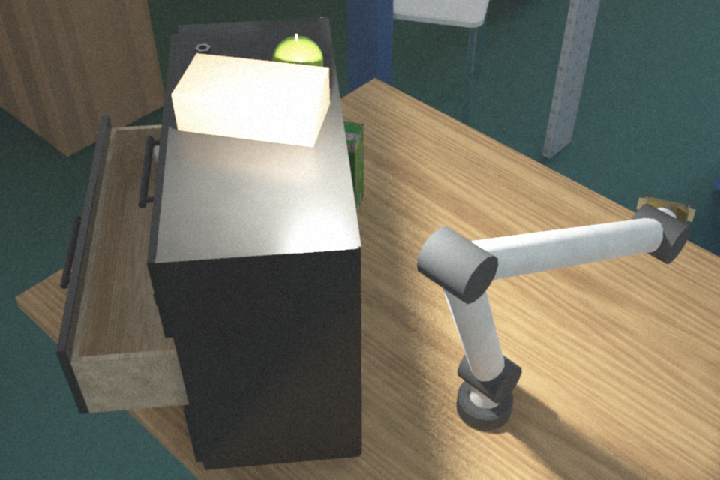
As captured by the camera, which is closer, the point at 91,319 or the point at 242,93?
the point at 242,93

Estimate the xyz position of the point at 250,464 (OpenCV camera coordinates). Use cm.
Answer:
(-15.9, 32.5, 126.0)

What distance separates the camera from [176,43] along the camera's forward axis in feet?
4.272

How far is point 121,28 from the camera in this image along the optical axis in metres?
3.111

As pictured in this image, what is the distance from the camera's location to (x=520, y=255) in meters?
1.038

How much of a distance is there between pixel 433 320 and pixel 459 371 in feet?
0.664

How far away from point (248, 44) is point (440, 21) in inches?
73.63

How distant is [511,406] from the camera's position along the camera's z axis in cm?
129.8

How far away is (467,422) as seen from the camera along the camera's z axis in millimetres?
1305

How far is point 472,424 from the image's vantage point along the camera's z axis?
1300mm

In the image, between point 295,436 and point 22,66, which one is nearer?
point 295,436

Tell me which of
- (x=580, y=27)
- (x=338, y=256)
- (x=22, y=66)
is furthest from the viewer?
(x=22, y=66)

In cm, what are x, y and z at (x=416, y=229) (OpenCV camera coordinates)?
(10.5, -2.0, 162.1)

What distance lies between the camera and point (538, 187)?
5.594ft

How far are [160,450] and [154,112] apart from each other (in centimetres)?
154.3

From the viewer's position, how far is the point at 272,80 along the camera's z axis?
43.80 inches

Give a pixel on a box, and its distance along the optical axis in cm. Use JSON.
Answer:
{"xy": [252, 99], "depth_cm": 108.3}

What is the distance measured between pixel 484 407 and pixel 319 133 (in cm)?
48.2
